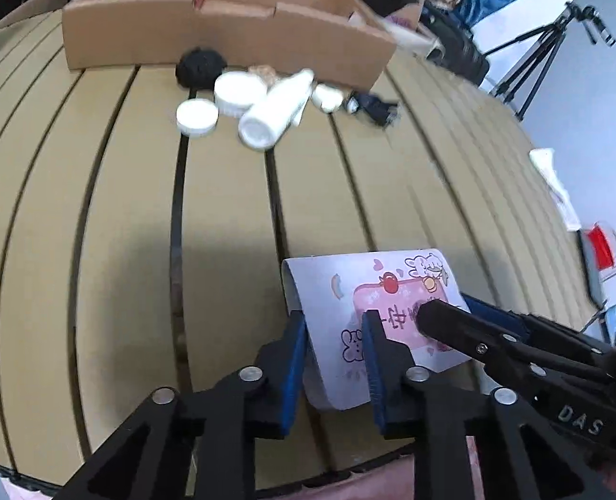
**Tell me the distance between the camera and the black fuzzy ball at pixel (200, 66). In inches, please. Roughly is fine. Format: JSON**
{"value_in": 7}

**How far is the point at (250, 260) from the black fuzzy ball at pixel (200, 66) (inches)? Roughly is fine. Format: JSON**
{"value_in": 6}

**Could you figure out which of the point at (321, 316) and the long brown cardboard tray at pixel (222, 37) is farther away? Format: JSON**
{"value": "long brown cardboard tray at pixel (222, 37)"}

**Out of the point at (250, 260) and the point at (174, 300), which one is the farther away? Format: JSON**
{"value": "point at (250, 260)"}

